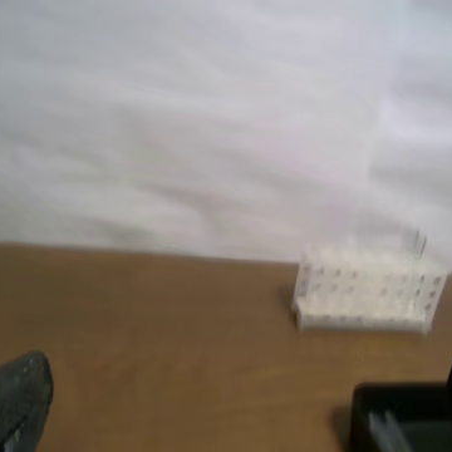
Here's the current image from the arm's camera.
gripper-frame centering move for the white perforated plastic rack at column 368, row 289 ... Right: 0.130 metres; down: 0.224 metres.
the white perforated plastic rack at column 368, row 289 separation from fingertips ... 0.443 metres.
